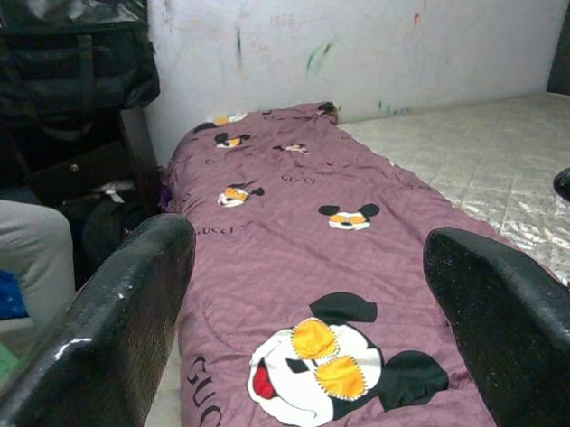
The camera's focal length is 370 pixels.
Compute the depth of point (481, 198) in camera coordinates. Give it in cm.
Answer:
88.6 centimetres
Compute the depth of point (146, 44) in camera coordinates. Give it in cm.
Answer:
100.6 centimetres
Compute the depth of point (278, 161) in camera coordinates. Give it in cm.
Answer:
112.4 centimetres
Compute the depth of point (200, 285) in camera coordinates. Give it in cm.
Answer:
65.7 centimetres
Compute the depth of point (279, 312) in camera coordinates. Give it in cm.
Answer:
56.9 centimetres
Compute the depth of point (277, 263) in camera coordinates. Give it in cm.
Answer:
69.1 centimetres
